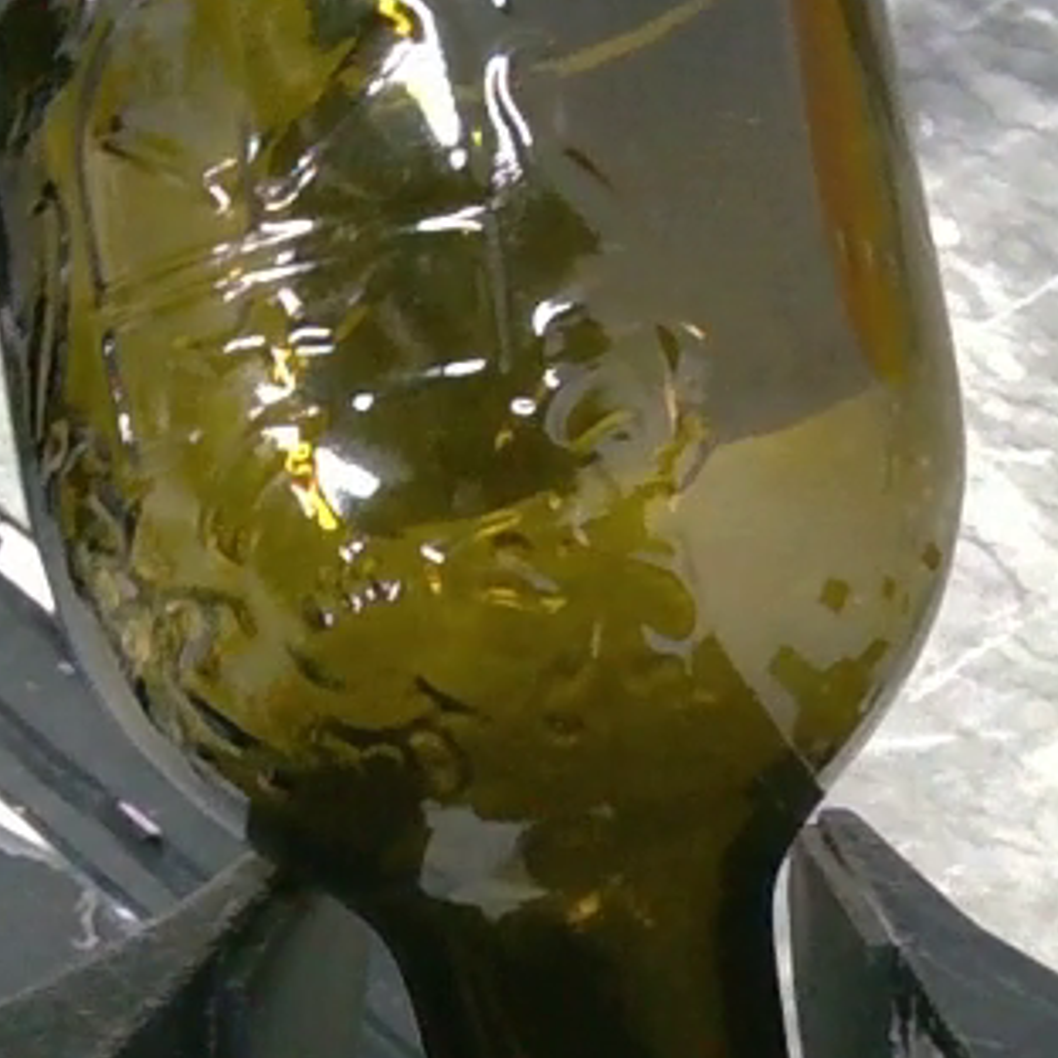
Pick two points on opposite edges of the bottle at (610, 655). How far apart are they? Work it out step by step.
Actual size: about 6.5 cm
Opposite edges: (138, 729), (932, 606)
Size in pixels = sqrt((932 - 138)^2 + (729 - 606)^2) = 803 px
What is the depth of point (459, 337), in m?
0.105
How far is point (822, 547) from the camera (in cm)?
11.3
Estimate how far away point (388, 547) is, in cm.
10.5
